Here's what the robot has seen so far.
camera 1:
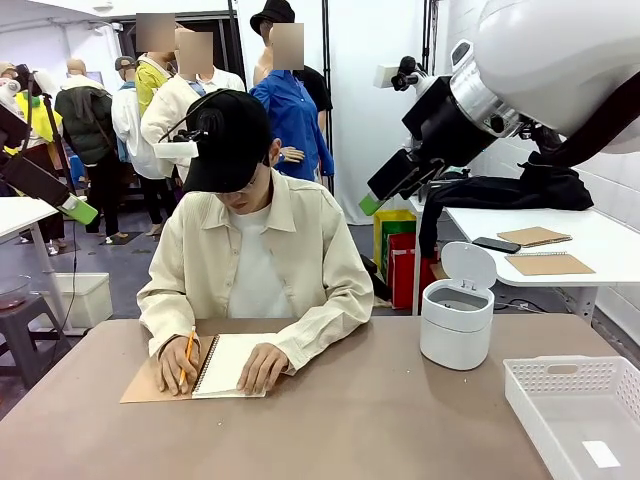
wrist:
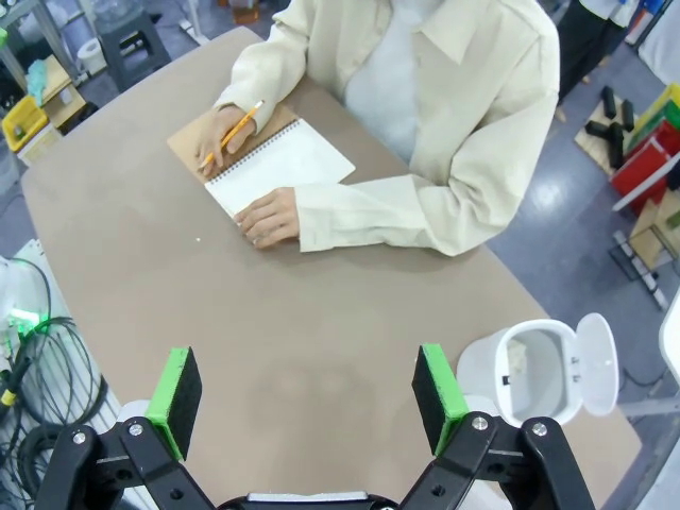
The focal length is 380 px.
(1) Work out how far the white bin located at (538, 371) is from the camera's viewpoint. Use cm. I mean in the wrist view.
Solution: 48.8
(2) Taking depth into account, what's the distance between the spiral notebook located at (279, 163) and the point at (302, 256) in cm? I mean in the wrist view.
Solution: 16.9
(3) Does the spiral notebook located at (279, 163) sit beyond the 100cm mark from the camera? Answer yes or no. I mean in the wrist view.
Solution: no
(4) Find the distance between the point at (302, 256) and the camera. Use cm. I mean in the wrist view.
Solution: 57.0
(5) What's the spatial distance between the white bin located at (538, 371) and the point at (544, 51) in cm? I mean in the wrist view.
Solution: 43.6
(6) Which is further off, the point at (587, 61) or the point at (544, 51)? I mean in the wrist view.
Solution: point at (587, 61)
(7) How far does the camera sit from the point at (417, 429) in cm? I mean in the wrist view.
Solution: 49.7
